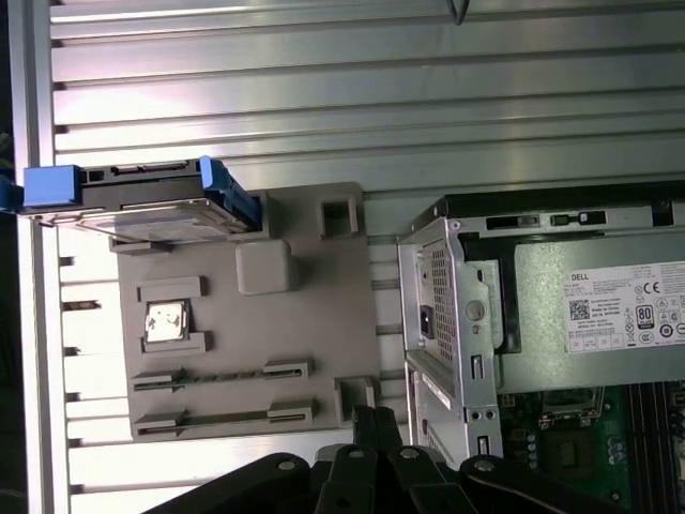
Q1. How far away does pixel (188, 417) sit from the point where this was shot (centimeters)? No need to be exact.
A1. 36 centimeters.

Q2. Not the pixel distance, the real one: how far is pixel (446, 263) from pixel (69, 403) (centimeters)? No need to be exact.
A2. 35 centimeters.

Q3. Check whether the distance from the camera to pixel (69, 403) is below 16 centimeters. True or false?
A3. False.

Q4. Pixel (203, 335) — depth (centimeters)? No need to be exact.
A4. 35 centimeters.

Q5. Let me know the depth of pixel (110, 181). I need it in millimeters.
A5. 221 millimeters.

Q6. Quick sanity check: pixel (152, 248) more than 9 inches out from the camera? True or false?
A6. True.

